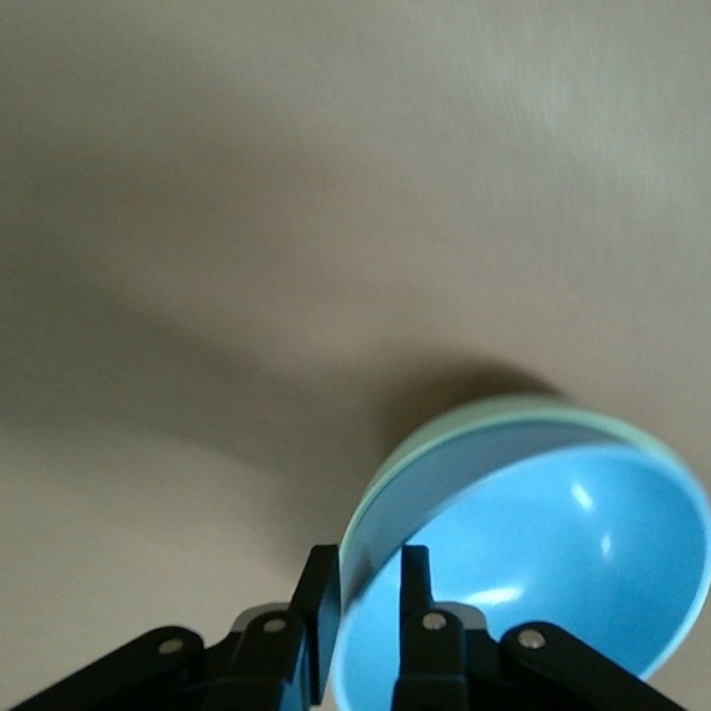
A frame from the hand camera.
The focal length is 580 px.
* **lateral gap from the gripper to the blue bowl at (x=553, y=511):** Right: 73 mm
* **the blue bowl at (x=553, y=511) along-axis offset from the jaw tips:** 77 mm
